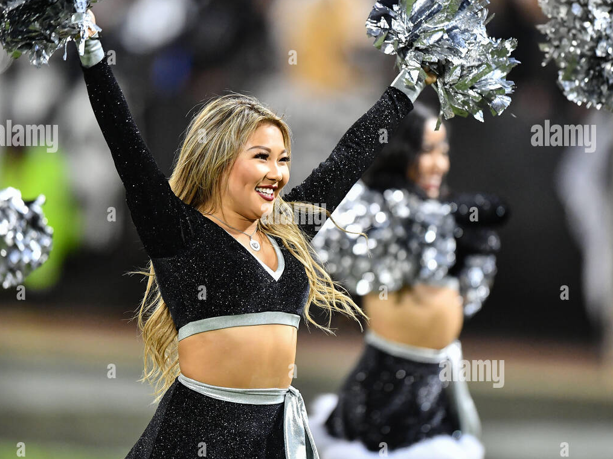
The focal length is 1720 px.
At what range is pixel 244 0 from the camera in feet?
29.2

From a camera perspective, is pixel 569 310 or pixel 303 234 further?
pixel 569 310

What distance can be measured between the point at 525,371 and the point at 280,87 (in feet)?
6.65

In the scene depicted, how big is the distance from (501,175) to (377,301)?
1600 mm

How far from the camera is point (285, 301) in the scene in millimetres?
3897

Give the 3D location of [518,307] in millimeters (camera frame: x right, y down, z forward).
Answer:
(1145, 421, 9279)

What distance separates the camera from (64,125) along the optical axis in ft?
29.2

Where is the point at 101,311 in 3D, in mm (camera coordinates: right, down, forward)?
(-1061, 424, 8864)

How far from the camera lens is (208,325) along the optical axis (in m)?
3.76

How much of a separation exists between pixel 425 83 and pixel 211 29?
4530 mm

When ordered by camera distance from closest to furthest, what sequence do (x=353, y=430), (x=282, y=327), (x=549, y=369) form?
(x=282, y=327) → (x=353, y=430) → (x=549, y=369)

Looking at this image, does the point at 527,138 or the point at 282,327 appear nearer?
the point at 282,327

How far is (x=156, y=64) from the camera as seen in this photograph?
8876mm

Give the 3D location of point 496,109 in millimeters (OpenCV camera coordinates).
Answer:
(486, -307, 4389)

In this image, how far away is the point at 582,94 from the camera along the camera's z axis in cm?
524

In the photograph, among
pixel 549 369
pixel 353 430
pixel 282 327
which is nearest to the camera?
pixel 282 327

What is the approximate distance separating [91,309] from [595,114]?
9.76ft

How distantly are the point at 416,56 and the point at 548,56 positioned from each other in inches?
43.5

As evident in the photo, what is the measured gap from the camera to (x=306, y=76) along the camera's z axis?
895 cm

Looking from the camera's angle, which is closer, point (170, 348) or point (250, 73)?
point (170, 348)

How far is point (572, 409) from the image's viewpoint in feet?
30.6

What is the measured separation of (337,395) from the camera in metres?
8.13

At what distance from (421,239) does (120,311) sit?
1.83 metres
